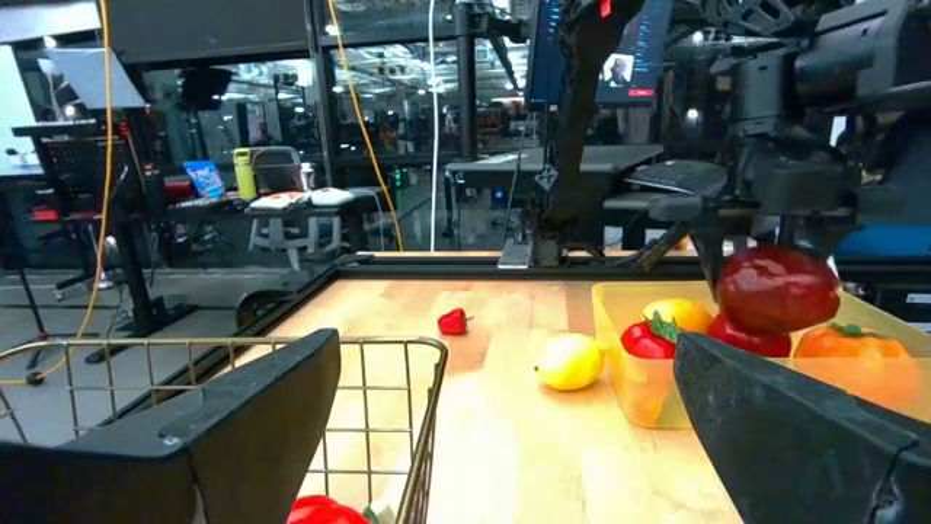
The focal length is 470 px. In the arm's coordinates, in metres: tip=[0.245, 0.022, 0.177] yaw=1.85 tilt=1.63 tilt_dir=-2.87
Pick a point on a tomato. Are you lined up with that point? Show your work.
Tomato: pixel (777, 284)
Going straight down, the gripper lands: below the picture
Offset right in the picture ≈ 0.226 m
Offset up in the picture ≈ 0.243 m
Picture right, in the arm's axes = (cos(yaw), sin(yaw)) = (cos(1.85), sin(1.85)) = (-0.276, 0.961)
Picture up, in the arm's axes = (-sin(yaw), cos(yaw)) = (-0.961, -0.276)
Move = offset right × picture right + offset up × picture up = 0.226 × (-0.276, 0.961) + 0.243 × (-0.961, -0.276) = (-0.296, 0.150) m
Target = tip + move = (0.245, 0.022) + (-0.296, 0.150) = (-0.051, 0.172) m
Length of the move = √((-0.296)² + 0.150²) = 0.332 m
Lined up (within 0.02 m)? 0.332 ≥ 0.02, so no
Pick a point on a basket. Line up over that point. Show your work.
Basket: pixel (370, 467)
Going straight down, the gripper lands: below the picture
Offset right in the picture ≈ -0.090 m
Offset up in the picture ≈ 0.185 m
Picture right, in the arm's axes = (cos(yaw), sin(yaw)) = (cos(1.85), sin(1.85)) = (-0.276, 0.961)
Picture up, in the arm's axes = (-sin(yaw), cos(yaw)) = (-0.961, -0.276)
Move = offset right × picture right + offset up × picture up = -0.090 × (-0.276, 0.961) + 0.185 × (-0.961, -0.276) = (-0.153, -0.138) m
Target = tip + move = (0.245, 0.022) + (-0.153, -0.138) = (0.092, -0.116) m
Length of the move = √((-0.153)² + (-0.138)²) = 0.206 m
Lined up before moving (within 0.02 m)? 0.206 ≥ 0.02, so no
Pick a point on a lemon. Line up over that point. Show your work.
Lemon: pixel (570, 364)
Going straight down, the gripper lands: below the picture
Offset right in the picture ≈ 0.078 m
Offset up in the picture ≈ 0.298 m
Picture right, in the arm's axes = (cos(yaw), sin(yaw)) = (cos(1.85), sin(1.85)) = (-0.276, 0.961)
Picture up, in the arm's axes = (-sin(yaw), cos(yaw)) = (-0.961, -0.276)
Move = offset right × picture right + offset up × picture up = 0.078 × (-0.276, 0.961) + 0.298 × (-0.961, -0.276) = (-0.308, -0.007) m
Target = tip + move = (0.245, 0.022) + (-0.308, -0.007) = (-0.063, 0.015) m
Length of the move = √((-0.308)² + (-0.007)²) = 0.308 m
Lined up before moving (within 0.02 m)? 0.308 ≥ 0.02, so no
